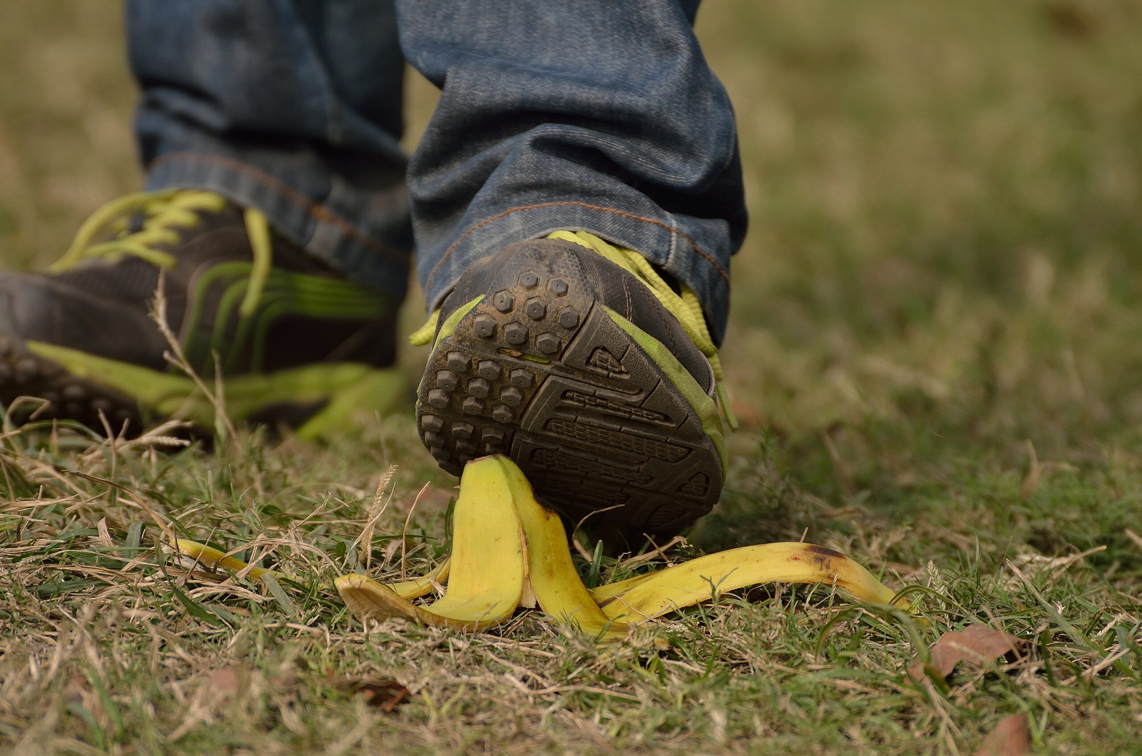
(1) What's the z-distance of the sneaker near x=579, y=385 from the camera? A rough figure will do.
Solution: It's roughly 20 inches from the lens.
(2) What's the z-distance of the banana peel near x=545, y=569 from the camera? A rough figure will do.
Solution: It's roughly 21 inches from the lens.
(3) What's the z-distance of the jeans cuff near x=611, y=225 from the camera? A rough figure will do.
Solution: It's roughly 22 inches from the lens.
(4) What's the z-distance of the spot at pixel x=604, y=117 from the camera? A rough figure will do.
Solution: It's roughly 22 inches from the lens.
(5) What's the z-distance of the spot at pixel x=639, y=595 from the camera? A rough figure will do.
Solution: It's roughly 21 inches from the lens.
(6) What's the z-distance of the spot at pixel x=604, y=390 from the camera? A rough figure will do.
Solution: It's roughly 20 inches from the lens.
